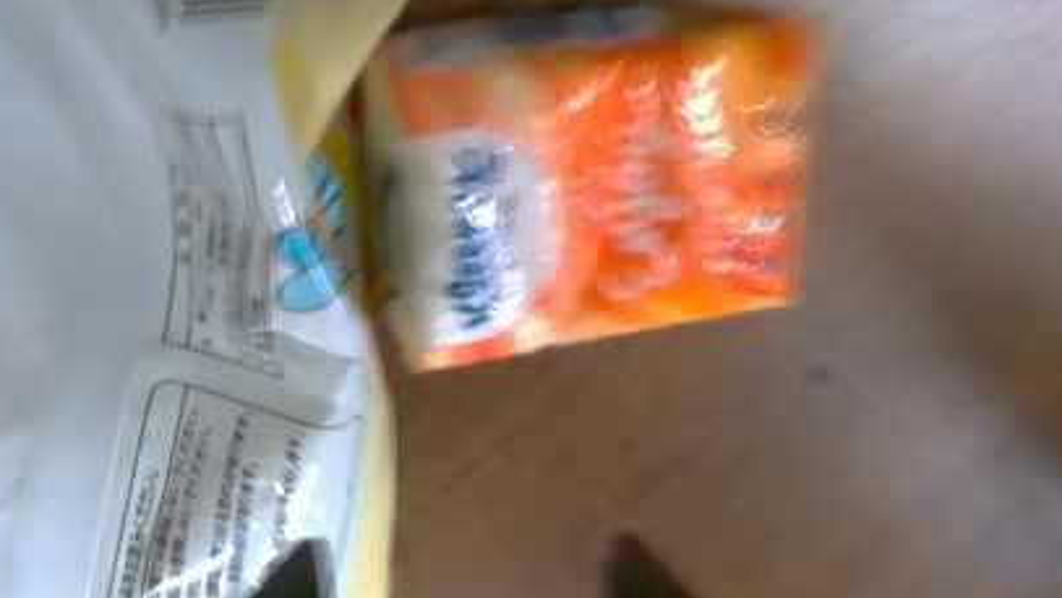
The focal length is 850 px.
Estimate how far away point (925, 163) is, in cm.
18.7
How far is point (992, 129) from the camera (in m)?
0.188
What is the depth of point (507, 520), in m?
0.200
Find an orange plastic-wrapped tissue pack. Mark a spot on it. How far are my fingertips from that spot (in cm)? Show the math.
Where the fingertips would meet: pixel (465, 581), depth ≈ 9.5 cm
Orange plastic-wrapped tissue pack: pixel (591, 134), depth ≈ 14.5 cm
Forward = object depth − fingertip depth = 14.5 − 9.5 = 5.0 cm
Right of the fingertips ≈ 2.1 cm
Down from the fingertips ≈ -5.9 cm
Distance = √(forward² + right² + down²) = √(5.0² + 2.1² + (-5.9)²) = 8.0 cm
